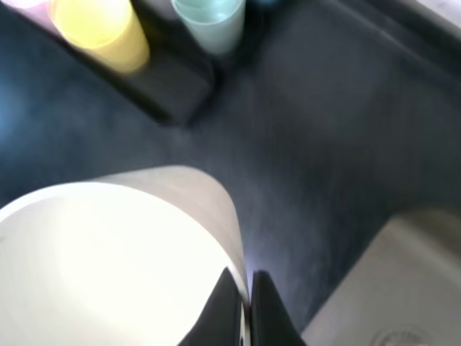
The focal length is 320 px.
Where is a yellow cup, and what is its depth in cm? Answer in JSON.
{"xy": [97, 24], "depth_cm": 30.9}
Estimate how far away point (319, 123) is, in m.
0.38
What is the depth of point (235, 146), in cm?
37.7
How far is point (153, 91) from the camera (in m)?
0.39
